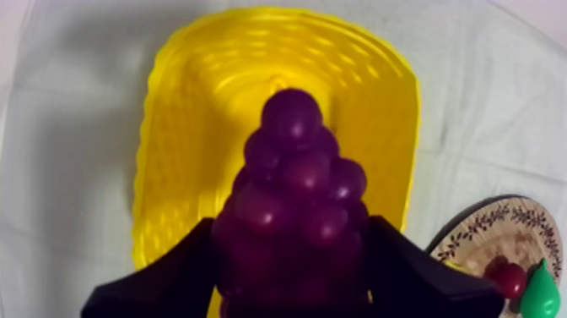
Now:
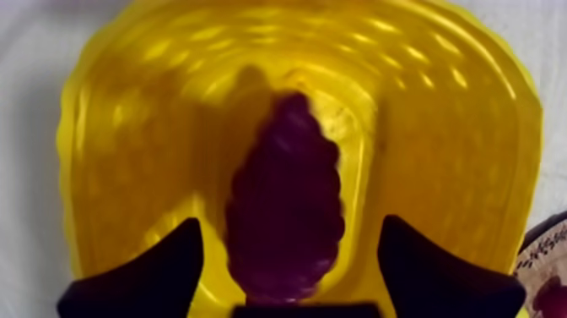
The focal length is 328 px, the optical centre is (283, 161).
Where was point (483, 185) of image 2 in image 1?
[391, 135]
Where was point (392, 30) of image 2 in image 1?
[329, 43]
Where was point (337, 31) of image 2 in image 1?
[299, 47]
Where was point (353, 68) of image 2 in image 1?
[314, 75]
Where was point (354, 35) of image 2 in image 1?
[310, 49]
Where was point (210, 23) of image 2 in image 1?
[228, 36]
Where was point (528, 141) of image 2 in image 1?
[413, 99]
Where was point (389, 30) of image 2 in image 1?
[328, 44]
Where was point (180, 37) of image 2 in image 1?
[210, 42]
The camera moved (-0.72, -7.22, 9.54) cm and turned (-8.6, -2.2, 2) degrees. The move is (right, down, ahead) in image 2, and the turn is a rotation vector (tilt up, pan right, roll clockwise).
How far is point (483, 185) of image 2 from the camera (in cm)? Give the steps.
In image 1: (391, 135)
Lens distortion: too large to triangulate
Estimated depth ≈ 14.1 cm
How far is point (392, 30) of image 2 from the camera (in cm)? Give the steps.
In image 1: (329, 43)
Lens distortion: too large to triangulate
Estimated depth ≈ 13.4 cm
